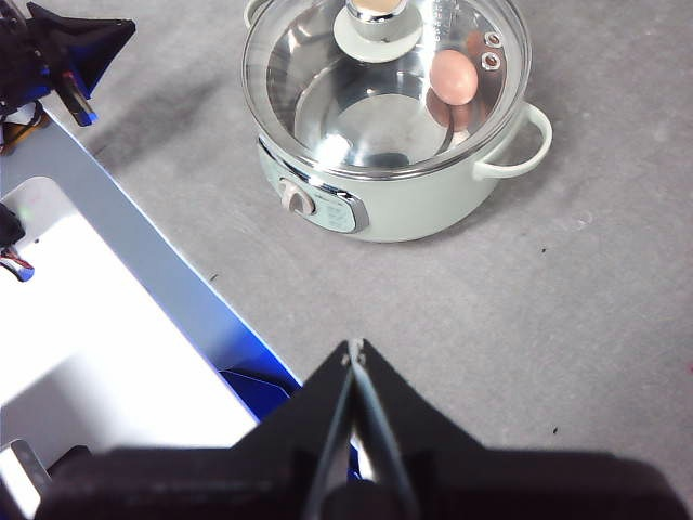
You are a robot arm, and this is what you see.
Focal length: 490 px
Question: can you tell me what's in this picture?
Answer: a pale electric pot with a glass lid and a brownish egg sits on a grey surface, with a white and blue tray-like thing to the left and dark gripper jaws at the bottom.

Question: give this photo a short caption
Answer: pale cooking pot with an egg

Question: Range to the egg at column 455, row 76?
Answer: 454 mm

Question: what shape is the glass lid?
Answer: round

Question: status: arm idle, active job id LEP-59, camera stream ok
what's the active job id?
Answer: the active job id is LEP-59.

